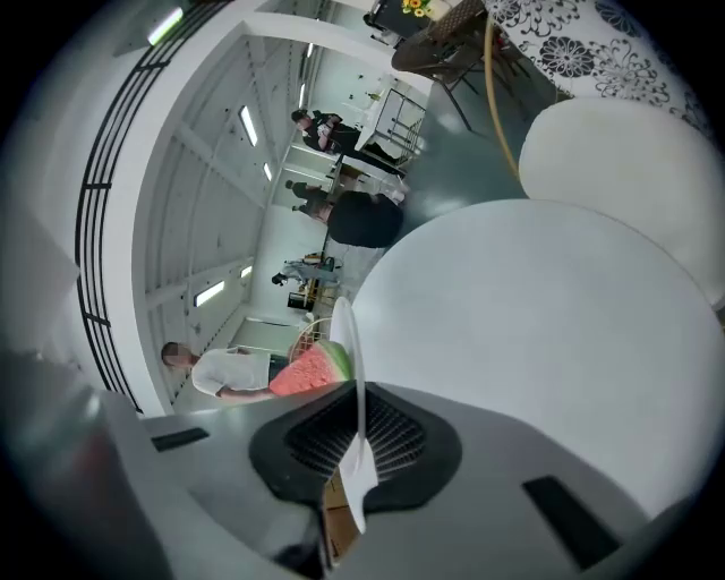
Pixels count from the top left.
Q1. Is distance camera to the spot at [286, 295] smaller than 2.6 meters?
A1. No.

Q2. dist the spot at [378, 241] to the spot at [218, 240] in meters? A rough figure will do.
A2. 3.6

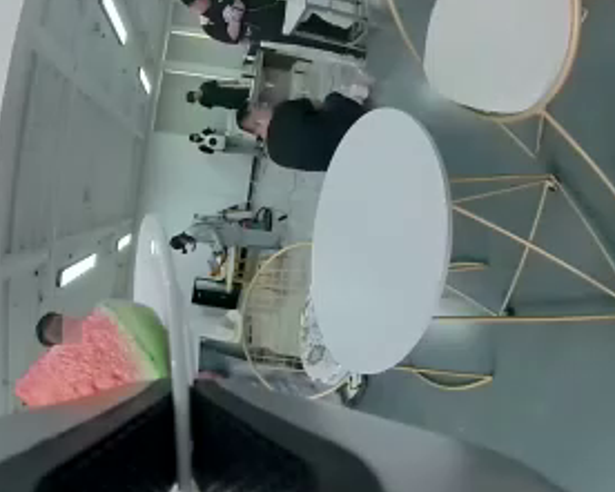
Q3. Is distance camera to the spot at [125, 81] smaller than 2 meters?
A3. No.

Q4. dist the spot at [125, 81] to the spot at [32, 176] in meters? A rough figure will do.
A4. 3.1

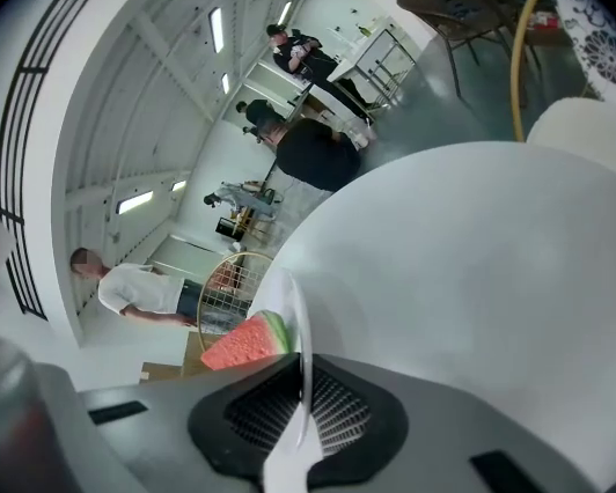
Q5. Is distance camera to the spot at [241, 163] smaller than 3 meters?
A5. No.

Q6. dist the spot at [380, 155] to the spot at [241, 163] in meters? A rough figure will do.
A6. 5.5

